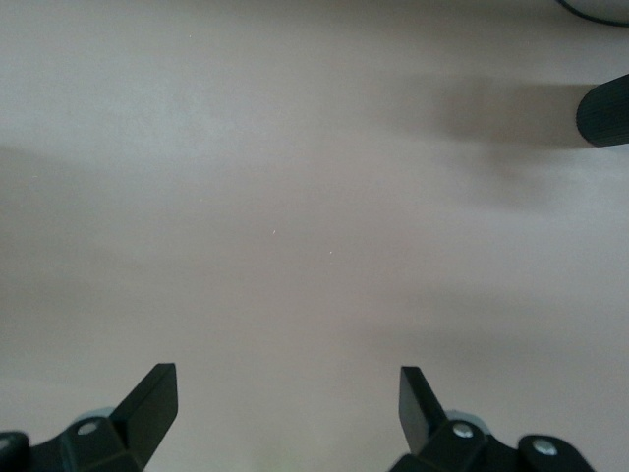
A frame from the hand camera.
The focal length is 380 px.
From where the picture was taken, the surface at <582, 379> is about 0.649 m away.
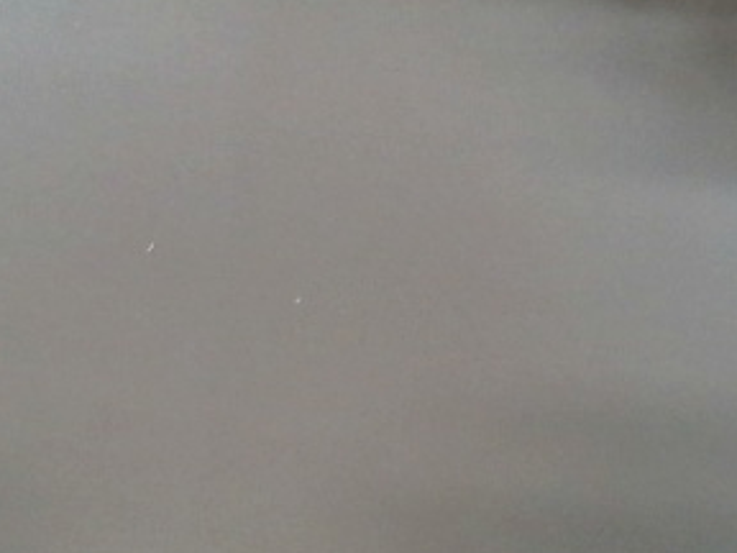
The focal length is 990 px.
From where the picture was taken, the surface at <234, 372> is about 0.634 m away.
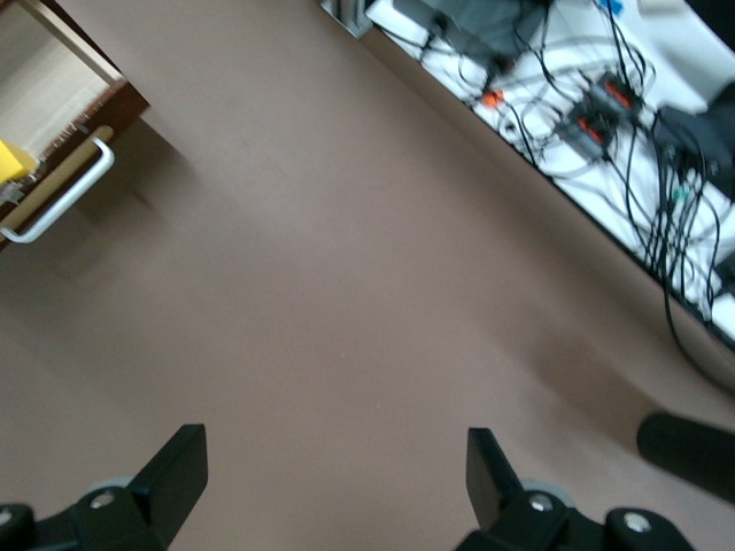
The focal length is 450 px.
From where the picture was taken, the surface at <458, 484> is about 0.711 m away.
